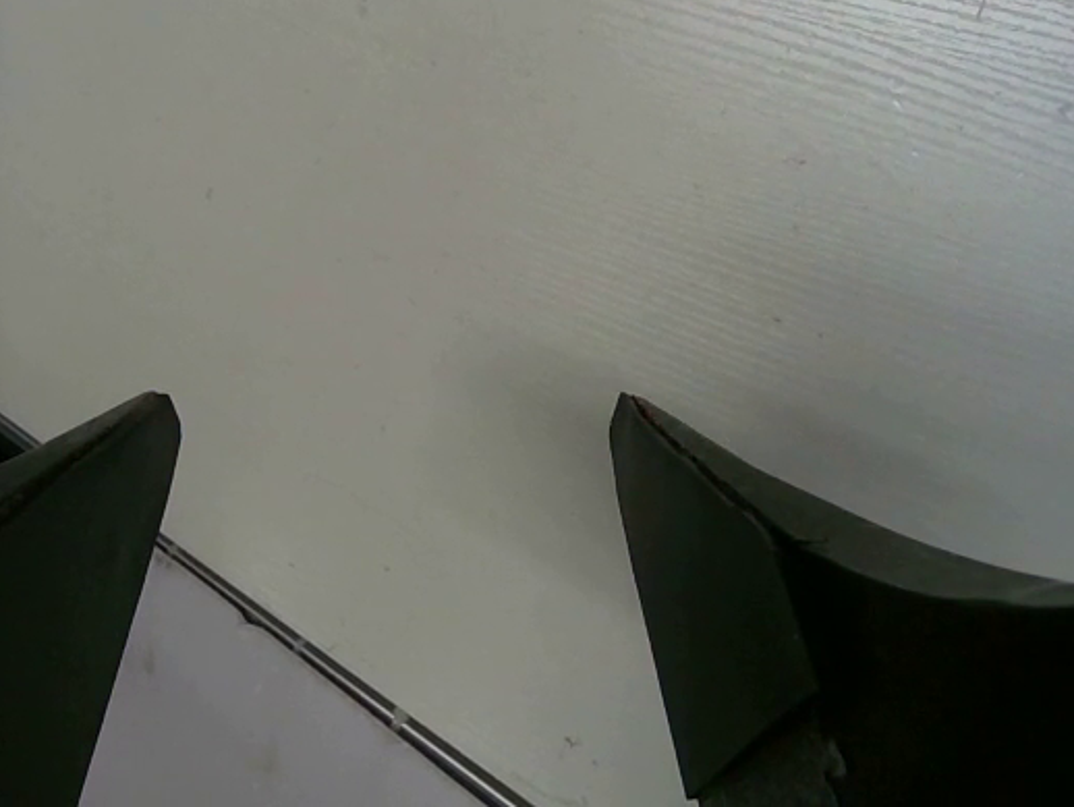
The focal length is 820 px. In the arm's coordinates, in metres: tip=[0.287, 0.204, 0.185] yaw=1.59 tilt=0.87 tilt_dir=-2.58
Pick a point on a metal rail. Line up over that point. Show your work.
Metal rail: pixel (303, 652)
Going straight down, the gripper lands at: (659, 301)
Error right in the image ≈ -0.176 m
Error up in the image ≈ -0.199 m
Image right, in the arm's axes = (cos(yaw), sin(yaw)) = (cos(1.59), sin(1.59)) = (-0.019, 1.000)
Image up, in the arm's axes = (-sin(yaw), cos(yaw)) = (-1.000, -0.019)
Move = error right * image right + error up * image up = -0.176 * (-0.019, 1.000) + (-0.199) * (-1.000, -0.019) = (0.202, -0.172) m
Goal = tip + move = (0.287, 0.204) + (0.202, -0.172) = (0.489, 0.032) m
Length of the move = sqrt(0.202^2 + (-0.172)^2) = 0.265 m
Lined up to begin with (within 0.02 m)? 0.265 >= 0.02, so no
